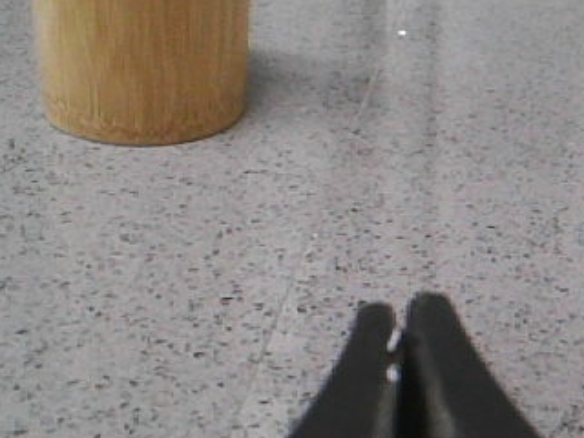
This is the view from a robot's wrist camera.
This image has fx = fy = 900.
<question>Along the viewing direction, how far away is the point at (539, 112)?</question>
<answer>0.397 m.</answer>
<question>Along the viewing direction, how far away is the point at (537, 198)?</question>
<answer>0.328 m.</answer>
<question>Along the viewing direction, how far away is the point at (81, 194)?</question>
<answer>0.315 m.</answer>
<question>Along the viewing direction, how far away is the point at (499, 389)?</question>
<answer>0.090 m.</answer>
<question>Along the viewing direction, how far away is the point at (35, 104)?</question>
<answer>0.372 m.</answer>
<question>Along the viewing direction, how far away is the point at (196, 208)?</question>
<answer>0.310 m.</answer>
